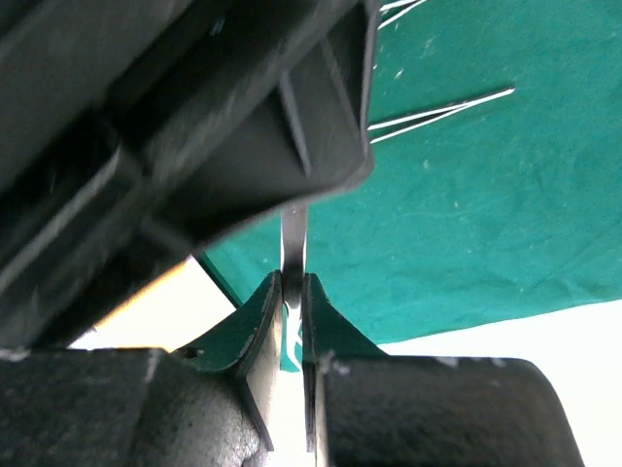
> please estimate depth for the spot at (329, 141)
Estimated at 10.9 centimeters.
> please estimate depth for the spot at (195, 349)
Estimated at 7.5 centimeters.
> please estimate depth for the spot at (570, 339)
Estimated at 34.3 centimeters.
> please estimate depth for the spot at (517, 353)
Estimated at 36.1 centimeters.
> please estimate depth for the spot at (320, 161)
Estimated at 11.1 centimeters.
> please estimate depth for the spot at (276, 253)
Estimated at 31.7 centimeters.
